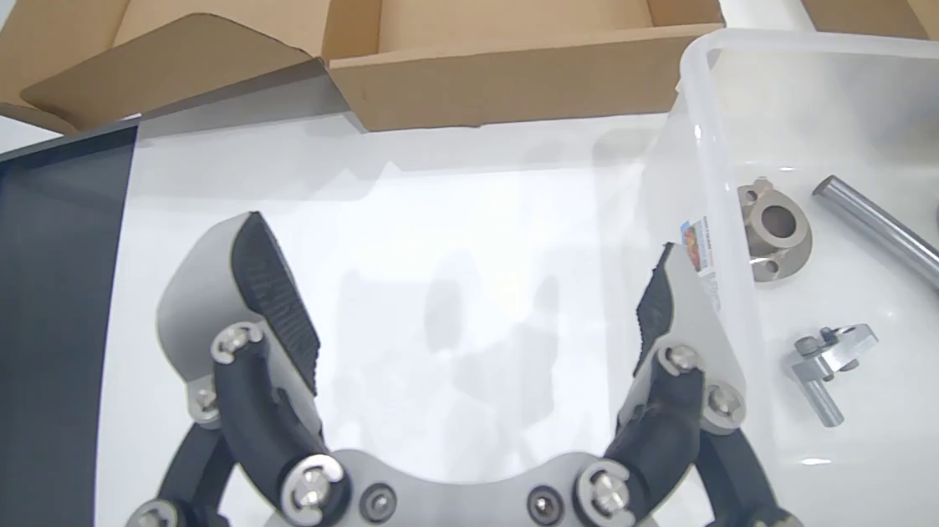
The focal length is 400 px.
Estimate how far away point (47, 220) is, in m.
0.31
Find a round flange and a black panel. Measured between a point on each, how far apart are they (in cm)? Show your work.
Round flange: at (773, 235), depth ≈ 20.4 cm
Black panel: at (22, 367), depth ≈ 27.1 cm
Offset in the image plane ≈ 49.1 cm
Depth offset = 27.1 − 20.4 = 6.7 cm
Distance = √(offset in the image plane² + depth offset²) = √(49.1² + 6.7²) = 49.6 cm
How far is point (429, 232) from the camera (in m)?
0.24
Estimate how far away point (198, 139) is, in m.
0.29
